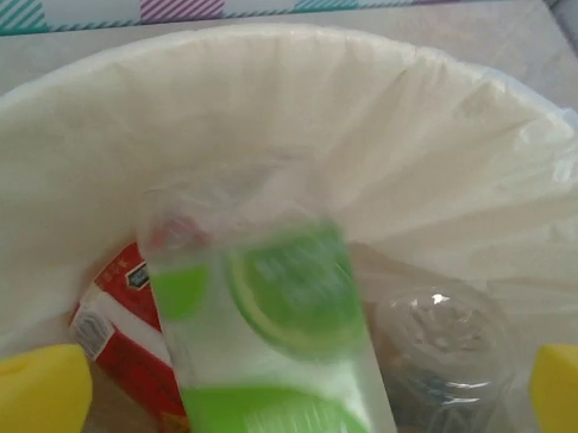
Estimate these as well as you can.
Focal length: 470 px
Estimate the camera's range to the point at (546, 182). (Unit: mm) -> I'd say 169 millimeters.
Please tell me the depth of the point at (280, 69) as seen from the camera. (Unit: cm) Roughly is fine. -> About 14 centimeters from the camera.
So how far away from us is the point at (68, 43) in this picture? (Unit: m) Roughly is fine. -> Maybe 0.43 meters.
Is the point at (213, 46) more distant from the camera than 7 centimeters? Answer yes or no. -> yes
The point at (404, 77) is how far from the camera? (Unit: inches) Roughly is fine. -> It's about 6 inches away.
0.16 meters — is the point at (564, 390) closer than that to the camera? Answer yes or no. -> yes
